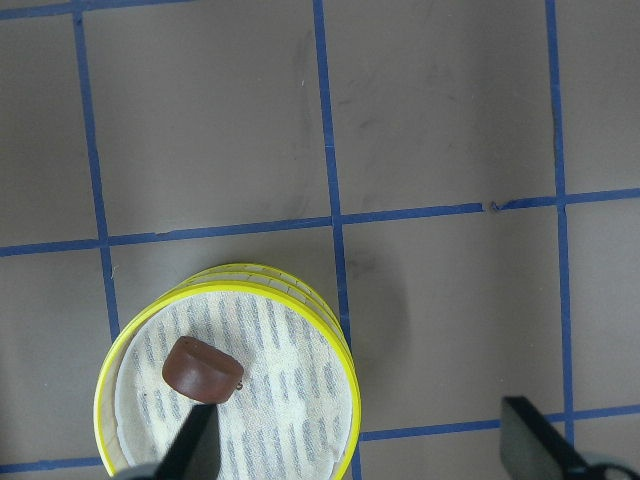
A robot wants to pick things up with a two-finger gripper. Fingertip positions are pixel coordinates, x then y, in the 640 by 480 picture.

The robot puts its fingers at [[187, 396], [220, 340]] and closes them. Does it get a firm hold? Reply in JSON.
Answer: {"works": true}

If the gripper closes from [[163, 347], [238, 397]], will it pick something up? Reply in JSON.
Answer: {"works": true}

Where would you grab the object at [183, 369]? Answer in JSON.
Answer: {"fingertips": [[157, 348], [252, 389]]}

